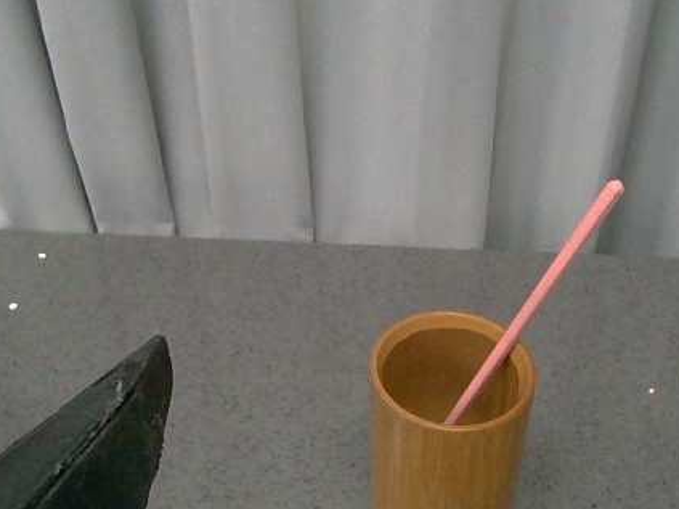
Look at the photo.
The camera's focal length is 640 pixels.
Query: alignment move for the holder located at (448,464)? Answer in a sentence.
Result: You point straight at the holder after moving 2.9 cm right and 17.9 cm down.
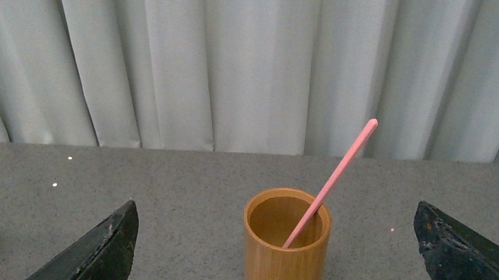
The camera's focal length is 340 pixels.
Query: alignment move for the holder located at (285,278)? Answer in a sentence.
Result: You point straight at the holder after moving 3.1 cm right and 19.2 cm down.
